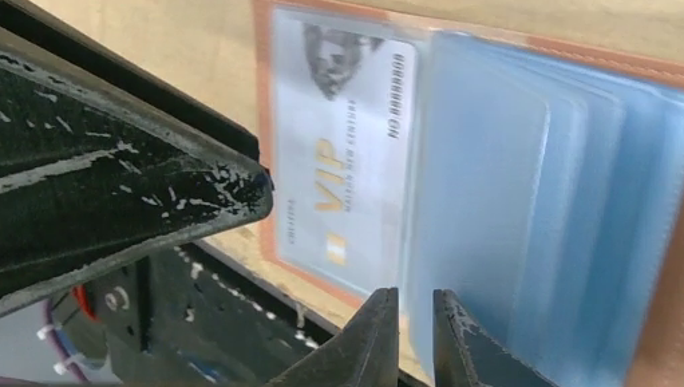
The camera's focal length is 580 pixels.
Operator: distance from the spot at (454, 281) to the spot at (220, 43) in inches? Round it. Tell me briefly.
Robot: About 5 in, straight-line.
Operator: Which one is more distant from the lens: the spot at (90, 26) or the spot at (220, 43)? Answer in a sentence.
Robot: The spot at (90, 26) is further.
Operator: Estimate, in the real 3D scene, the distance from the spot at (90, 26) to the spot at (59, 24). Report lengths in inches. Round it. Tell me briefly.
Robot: Best guess: 7 in.
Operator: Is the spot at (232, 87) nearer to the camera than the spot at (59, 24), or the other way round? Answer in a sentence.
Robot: I'd say the spot at (59, 24).
